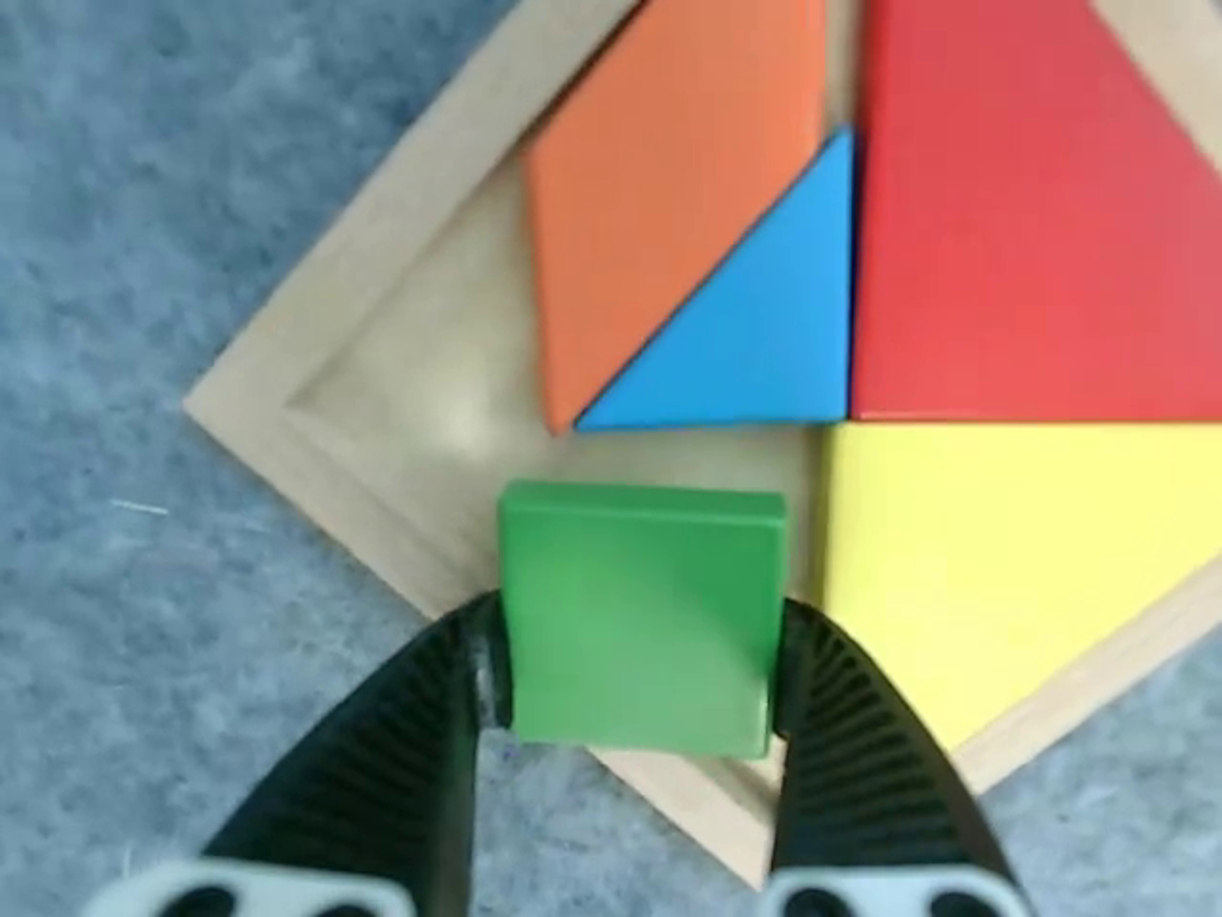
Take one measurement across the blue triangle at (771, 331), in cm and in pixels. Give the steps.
Physical span ~ 2.4 cm
Edges: (710, 276), (848, 400)
Apparent span = sqrt((848 - 710)**2 + (400 - 276)**2) = 186 px
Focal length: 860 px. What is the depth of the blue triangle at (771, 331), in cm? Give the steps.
Depth = focal length * physical span / apparent span = 860 * 2.4 / 186 = 11.1 cm
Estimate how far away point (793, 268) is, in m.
0.104
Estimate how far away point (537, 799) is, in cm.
14.0
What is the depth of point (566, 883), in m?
0.145
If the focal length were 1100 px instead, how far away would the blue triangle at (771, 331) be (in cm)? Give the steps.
Depth = focal length * physical span / apparent span = 1100 * 2.4 / 186 = 14.2 cm
